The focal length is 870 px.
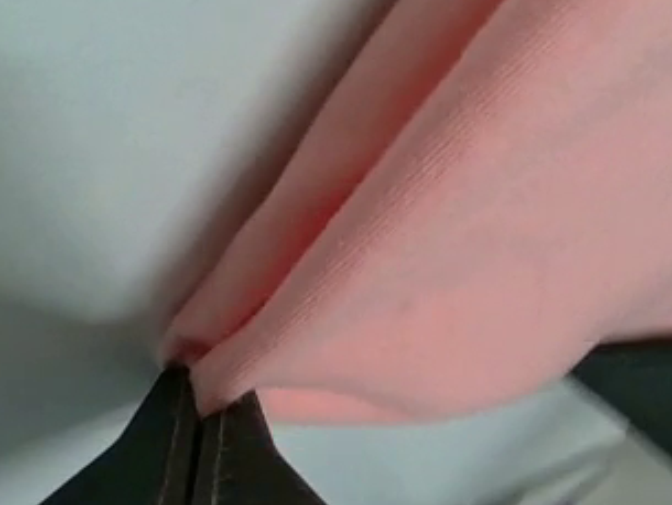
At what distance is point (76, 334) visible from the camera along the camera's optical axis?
11.7 cm

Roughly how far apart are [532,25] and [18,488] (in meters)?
0.108

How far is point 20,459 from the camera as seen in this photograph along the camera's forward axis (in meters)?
0.134

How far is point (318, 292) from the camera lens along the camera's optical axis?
122 mm

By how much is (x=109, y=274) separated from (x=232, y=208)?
0.019 m

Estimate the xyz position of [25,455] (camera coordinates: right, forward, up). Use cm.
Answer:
(-5.0, 13.4, -3.3)

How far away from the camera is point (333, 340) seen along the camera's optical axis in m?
0.140

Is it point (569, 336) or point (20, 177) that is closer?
point (20, 177)

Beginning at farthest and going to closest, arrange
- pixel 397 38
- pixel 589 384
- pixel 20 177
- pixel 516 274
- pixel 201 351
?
pixel 589 384 → pixel 516 274 → pixel 201 351 → pixel 397 38 → pixel 20 177

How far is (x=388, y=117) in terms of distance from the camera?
0.116 m

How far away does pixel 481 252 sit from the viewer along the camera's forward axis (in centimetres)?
15.6

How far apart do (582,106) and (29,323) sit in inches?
3.29

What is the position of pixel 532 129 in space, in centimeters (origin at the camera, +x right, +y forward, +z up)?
(2.6, 12.3, 1.7)

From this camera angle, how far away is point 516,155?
12.7 cm

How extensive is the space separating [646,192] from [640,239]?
0.023 metres

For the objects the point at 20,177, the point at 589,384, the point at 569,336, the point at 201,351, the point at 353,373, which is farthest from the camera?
the point at 589,384

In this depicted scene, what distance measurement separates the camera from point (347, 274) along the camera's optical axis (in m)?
0.121

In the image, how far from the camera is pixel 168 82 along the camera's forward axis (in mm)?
93

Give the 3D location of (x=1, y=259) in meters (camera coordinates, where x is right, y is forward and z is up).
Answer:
(-0.038, 0.096, -0.001)

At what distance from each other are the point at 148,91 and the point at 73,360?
0.158ft

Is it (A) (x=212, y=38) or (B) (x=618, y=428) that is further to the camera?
(B) (x=618, y=428)

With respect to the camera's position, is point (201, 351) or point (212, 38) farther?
point (201, 351)
